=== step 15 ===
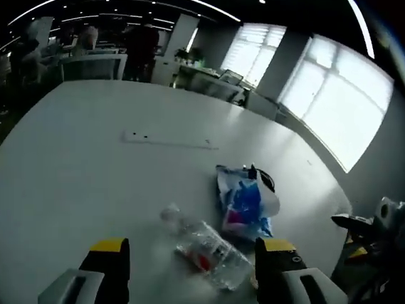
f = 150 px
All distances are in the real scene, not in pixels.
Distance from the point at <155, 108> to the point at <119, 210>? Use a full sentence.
The point at <119, 210> and the point at <155, 108> are 41.2 cm apart.
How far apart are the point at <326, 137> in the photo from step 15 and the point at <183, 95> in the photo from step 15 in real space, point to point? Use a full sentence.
The 3D distance between the point at <326, 137> in the photo from step 15 and the point at <183, 95> in the photo from step 15 comes to 225.0 cm.
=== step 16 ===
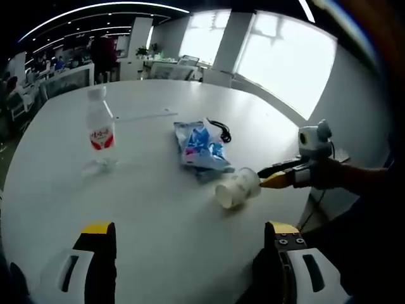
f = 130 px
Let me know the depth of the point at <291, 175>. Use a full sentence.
The point at <291, 175> has a depth from the camera of 21.1 cm.
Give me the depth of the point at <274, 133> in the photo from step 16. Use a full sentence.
From where the picture was taken, the point at <274, 133> in the photo from step 16 is about 58.1 cm away.
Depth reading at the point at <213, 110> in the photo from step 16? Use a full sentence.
In camera coordinates, the point at <213, 110> in the photo from step 16 has a depth of 56.7 cm.
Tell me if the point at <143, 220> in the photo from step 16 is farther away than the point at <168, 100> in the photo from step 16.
no
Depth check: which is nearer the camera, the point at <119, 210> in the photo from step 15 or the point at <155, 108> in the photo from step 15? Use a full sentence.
Between the point at <155, 108> in the photo from step 15 and the point at <119, 210> in the photo from step 15, the nearer to the camera turns out to be the point at <119, 210> in the photo from step 15.
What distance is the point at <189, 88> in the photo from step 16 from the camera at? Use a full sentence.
Along the camera's viewing axis, the point at <189, 88> in the photo from step 16 is 72.0 cm out.
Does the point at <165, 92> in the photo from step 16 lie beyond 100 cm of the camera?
no
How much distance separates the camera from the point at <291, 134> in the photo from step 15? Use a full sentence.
The camera depth at the point at <291, 134> in the photo from step 15 is 92.5 cm.
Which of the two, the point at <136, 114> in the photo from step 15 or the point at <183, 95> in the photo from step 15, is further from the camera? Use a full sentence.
Of the pair the point at <136, 114> in the photo from step 15 and the point at <183, 95> in the photo from step 15, the one farther out is the point at <183, 95> in the photo from step 15.
